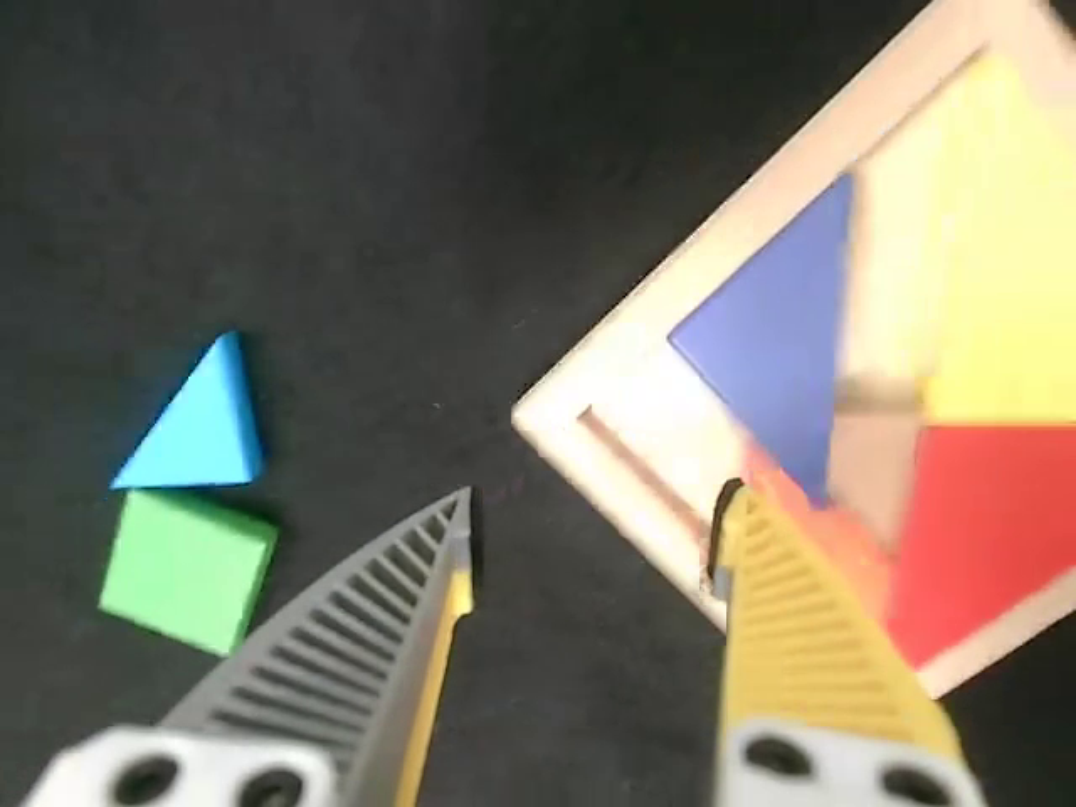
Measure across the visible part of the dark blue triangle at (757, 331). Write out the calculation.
Actual size ≈ 3.2 cm
Endpoints: (679, 324), (838, 339)
Size in the image = √((838 - 679)² + (339 - 324)²) = 160 px
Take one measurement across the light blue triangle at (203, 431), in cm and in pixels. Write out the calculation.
Actual size ≈ 2.5 cm
Endpoints: (166, 405), (260, 473)
Size in the image = √((260 - 166)² + (473 - 405)²) = 116 px
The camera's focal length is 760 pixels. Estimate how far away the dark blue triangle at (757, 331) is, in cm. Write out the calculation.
Depth = focal length × actual size / size in the image = 760 × 3.2 / 160 = 15.2 cm
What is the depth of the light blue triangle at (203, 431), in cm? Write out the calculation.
Depth = focal length × actual size / size in the image = 760 × 2.5 / 116 = 16.4 cm
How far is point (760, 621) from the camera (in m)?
0.095
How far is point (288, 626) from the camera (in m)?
0.092
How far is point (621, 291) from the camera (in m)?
0.159
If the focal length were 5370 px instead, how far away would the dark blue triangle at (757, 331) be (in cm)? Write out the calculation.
Depth = focal length × actual size / size in the image = 5370 × 3.2 / 160 = 107.4 cm
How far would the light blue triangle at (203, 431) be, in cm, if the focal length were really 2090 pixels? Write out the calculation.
Depth = focal length × actual size / size in the image = 2090 × 2.5 / 116 = 45.0 cm
